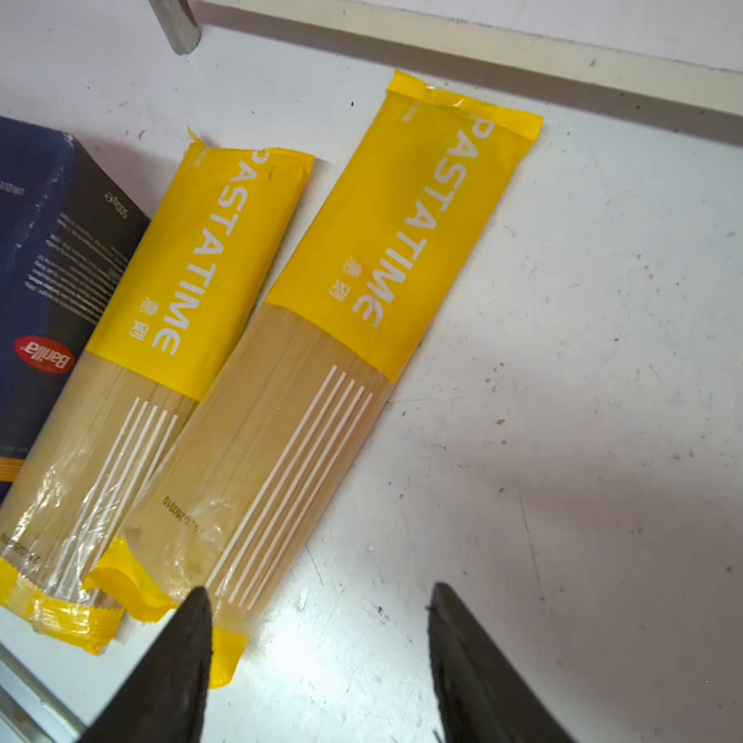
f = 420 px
(1) Would the fingertips stop short of the yellow PASTATIME bag @ <218, 527> with the gripper advancing 3.5 cm?
Solution: Yes
(2) Which way — left or right — should the gripper slide to avoid the yellow PASTATIME bag @ <218, 527>?
Solution: right
